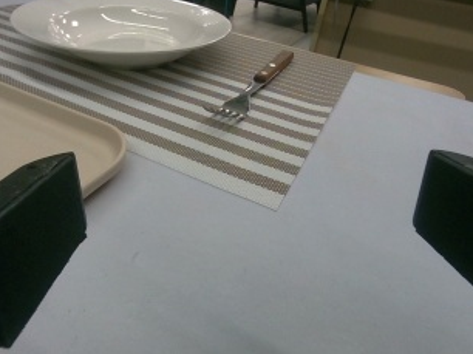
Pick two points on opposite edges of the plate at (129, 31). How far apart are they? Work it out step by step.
True size ≈ 19.0 cm
Edge pixels: (19, 30), (229, 30)
Apparent size = 229 - 19 = 210 px
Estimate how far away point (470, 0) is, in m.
1.223
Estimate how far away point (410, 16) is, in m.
1.316
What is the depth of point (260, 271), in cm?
15.8
